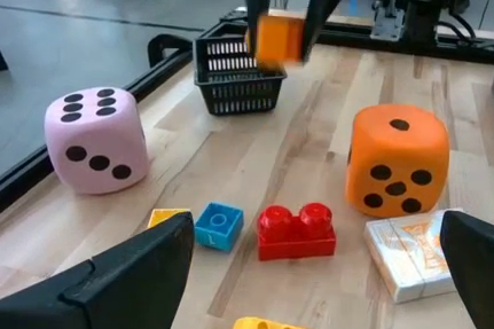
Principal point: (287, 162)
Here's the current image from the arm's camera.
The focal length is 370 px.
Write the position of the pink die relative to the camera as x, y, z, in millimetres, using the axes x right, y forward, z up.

(-170, 324, 25)

